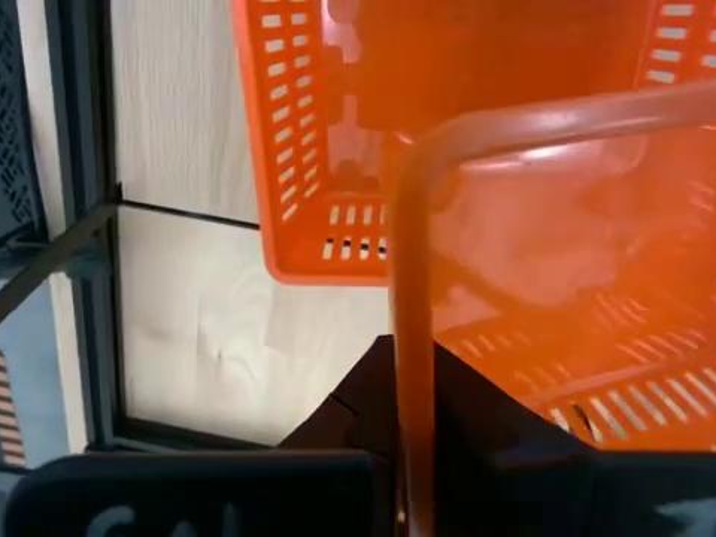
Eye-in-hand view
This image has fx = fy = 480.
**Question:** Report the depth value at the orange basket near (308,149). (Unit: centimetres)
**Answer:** 21.1 cm.

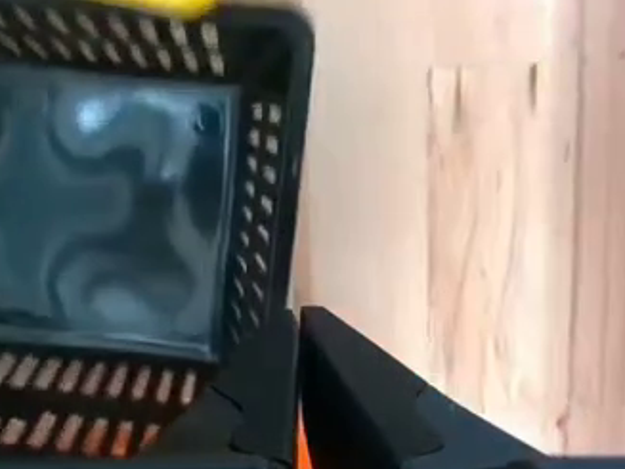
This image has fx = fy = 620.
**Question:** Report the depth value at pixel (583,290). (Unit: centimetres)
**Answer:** 24.9 cm.

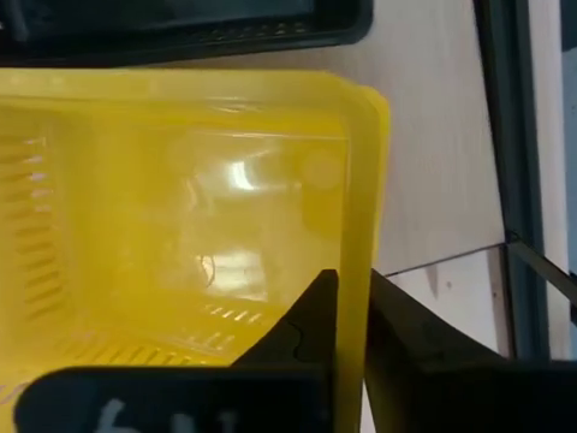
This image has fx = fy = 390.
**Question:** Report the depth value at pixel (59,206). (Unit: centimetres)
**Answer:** 16.8 cm.

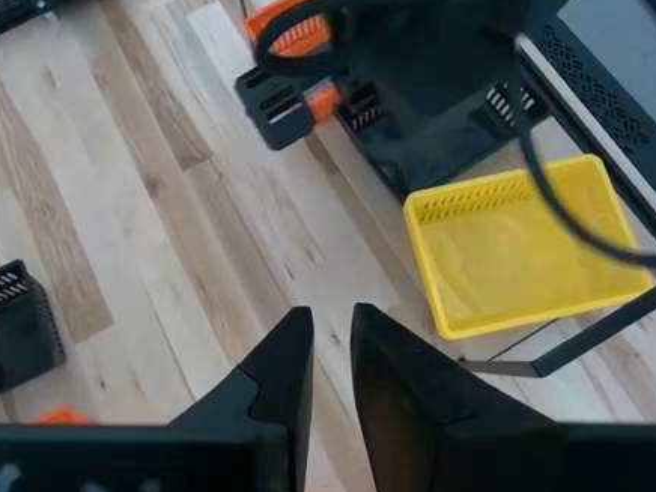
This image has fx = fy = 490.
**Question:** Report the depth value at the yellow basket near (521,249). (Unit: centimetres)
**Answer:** 43.0 cm.

